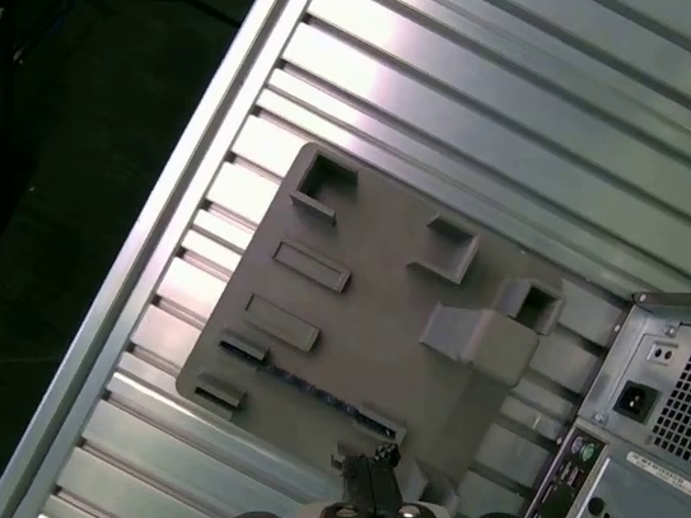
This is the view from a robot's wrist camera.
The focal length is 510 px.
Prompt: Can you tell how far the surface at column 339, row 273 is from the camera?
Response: 0.356 metres

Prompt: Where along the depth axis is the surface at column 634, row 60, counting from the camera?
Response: 0.388 metres

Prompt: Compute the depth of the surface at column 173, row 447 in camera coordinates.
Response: 0.362 metres

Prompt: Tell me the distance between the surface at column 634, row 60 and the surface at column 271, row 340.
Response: 0.343 metres

